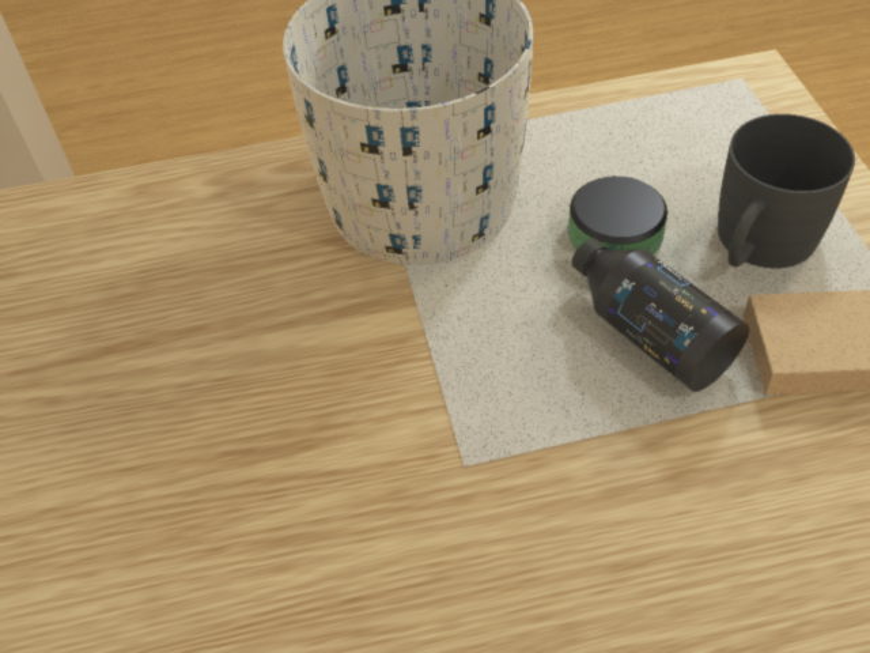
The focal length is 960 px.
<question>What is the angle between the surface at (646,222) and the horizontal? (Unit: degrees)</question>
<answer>1°</answer>
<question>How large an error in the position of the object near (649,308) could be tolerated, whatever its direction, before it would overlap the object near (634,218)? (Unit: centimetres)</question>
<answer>0.8 centimeters</answer>
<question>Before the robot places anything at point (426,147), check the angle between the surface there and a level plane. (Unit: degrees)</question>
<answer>88°</answer>
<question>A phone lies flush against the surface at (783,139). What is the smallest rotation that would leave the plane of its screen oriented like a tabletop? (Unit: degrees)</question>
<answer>89°</answer>
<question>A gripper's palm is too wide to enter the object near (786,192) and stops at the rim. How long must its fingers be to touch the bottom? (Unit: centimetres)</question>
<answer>9.1 centimeters</answer>
